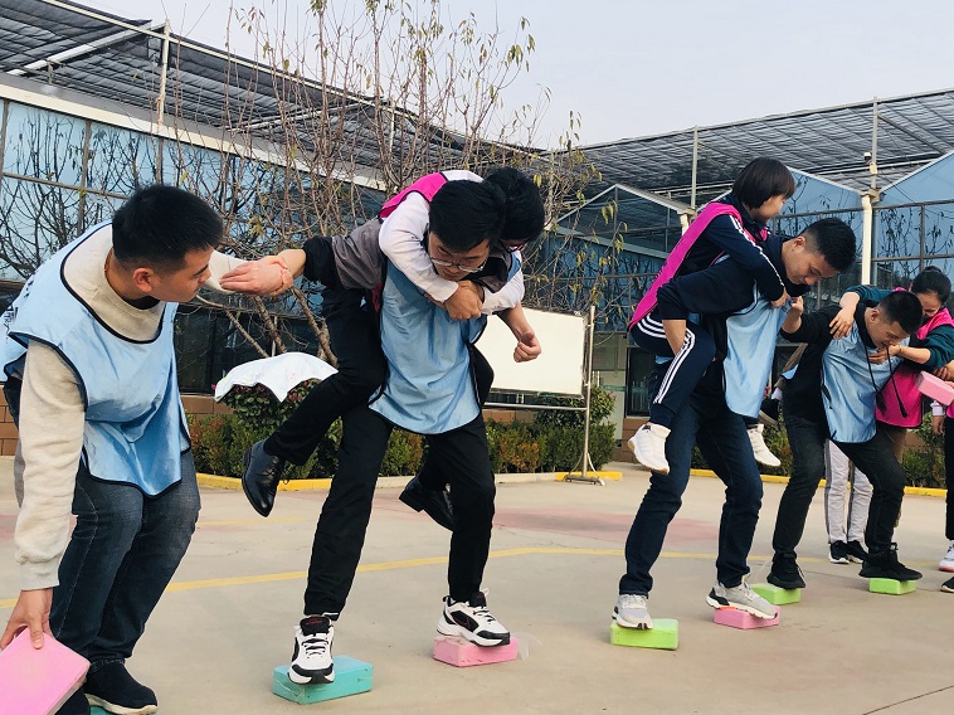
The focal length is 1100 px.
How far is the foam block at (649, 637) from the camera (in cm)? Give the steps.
Edge pixels: (609, 632), (678, 635)
Actual size parallel to the image plane ≈ 24.3 cm
Size in the image = √((678 - 609)² + (635 - 632)²) = 69 px
Distance from the camera = focal length · actual size / size in the image = 1100 · 24.3 / 69 = 387.4 cm
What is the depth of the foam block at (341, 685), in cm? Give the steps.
Edge pixels: (271, 689), (373, 672)
Actual size parallel to the image plane ≈ 27.6 cm
Size in the image = √((373 - 271)² + (689 - 672)²) = 103 px
Distance from the camera = focal length · actual size / size in the image = 1100 · 27.6 / 103 = 294.8 cm
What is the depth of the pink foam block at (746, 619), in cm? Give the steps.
Edge pixels: (714, 612), (777, 624)
Actual size parallel to the image plane ≈ 25.2 cm
Size in the image = √((777 - 714)² + (624 - 612)²) = 64 px
Distance from the camera = focal length · actual size / size in the image = 1100 · 25.2 / 64 = 433.1 cm
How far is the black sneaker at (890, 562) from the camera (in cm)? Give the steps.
Edge pixels: (861, 568), (922, 575)
Actual size parallel to the image plane ≈ 28.9 cm
Size in the image = √((922 - 861)² + (575 - 568)²) = 61 px
Distance from the camera = focal length · actual size / size in the image = 1100 · 28.9 / 61 = 521.1 cm
